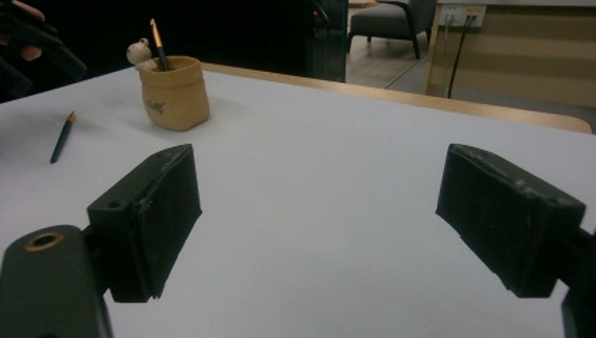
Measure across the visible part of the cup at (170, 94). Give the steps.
Real size ~ 7.9 cm
Edge pixels: (142, 99), (205, 88)
Size in the image = sqrt((205 - 142)**2 + (99 - 88)**2) = 64 px
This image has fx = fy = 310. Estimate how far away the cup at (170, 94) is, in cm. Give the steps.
Depth = focal length * real size / size in the image = 310 * 7.9 / 64 = 38.3 cm
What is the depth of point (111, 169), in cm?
32.2
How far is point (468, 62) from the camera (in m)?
1.374
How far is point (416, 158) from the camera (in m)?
0.311
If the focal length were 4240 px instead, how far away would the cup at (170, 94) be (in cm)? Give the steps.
Depth = focal length * real size / size in the image = 4240 * 7.9 / 64 = 523.4 cm
